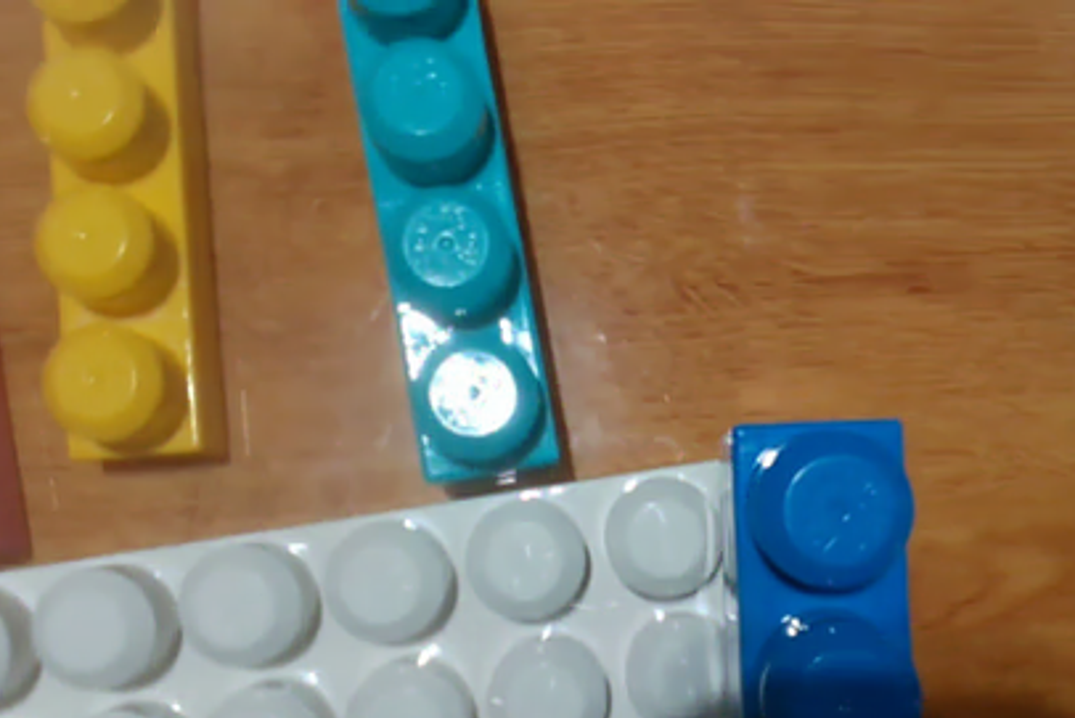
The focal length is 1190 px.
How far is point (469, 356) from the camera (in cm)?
25.4
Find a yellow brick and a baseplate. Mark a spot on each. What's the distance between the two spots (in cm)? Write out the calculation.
Yellow brick: at (112, 94), depth ≈ 27.0 cm
Baseplate: at (642, 515), depth ≈ 26.9 cm
Difference across the image ≈ 15.2 cm
Depth difference = 27.0 - 26.9 = 0.1 cm
Distance = √(difference across the image² + depth difference²) = √(15.2² + 0.1²) = 15.2 cm
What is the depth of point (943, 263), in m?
0.31
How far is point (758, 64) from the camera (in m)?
0.31
